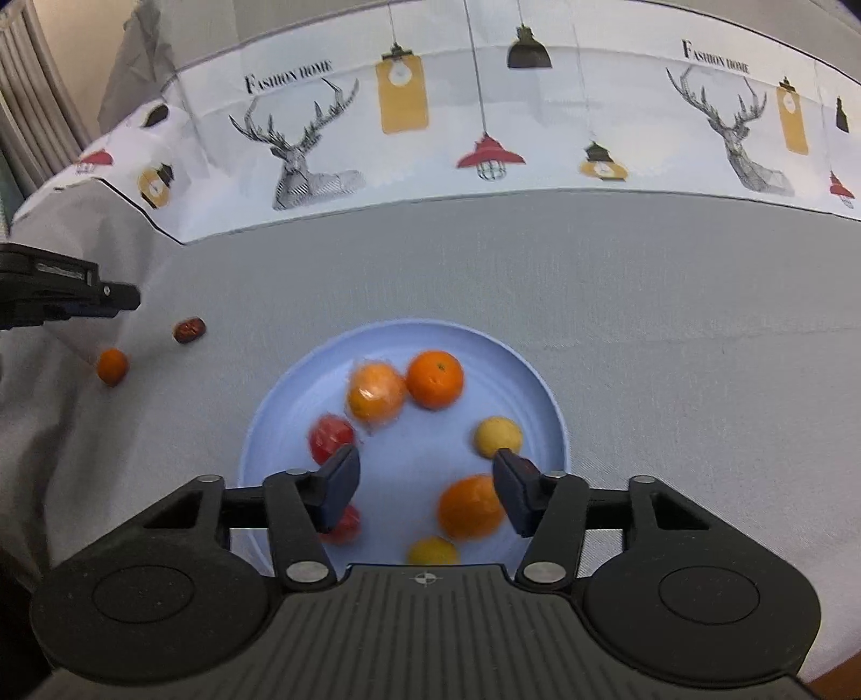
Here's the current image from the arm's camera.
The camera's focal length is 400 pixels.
<question>If the wrinkled dark red date and the yellow fruit @ (498, 431) were slid sideways until both sat on one line of sight from the camera, which would block the view of the other, the wrinkled dark red date or the yellow fruit @ (498, 431)?
1) the wrinkled dark red date
2) the yellow fruit</question>
<answer>2</answer>
<question>From the camera's view, to catch the yellow fruit @ (498, 431) before it topples sideways into the wrinkled dark red date, put the support on its right or left side?
1) right
2) left</question>
<answer>2</answer>
<question>From the camera, which is not to the right of the other, the orange @ (435, 375) or the wrinkled dark red date?
1) the orange
2) the wrinkled dark red date</question>
<answer>2</answer>
<question>If a ripple spread out evenly in all directions from the camera, which object would it pass first, the wrinkled dark red date or the yellow fruit @ (498, 431)?
1) the yellow fruit
2) the wrinkled dark red date</question>
<answer>1</answer>
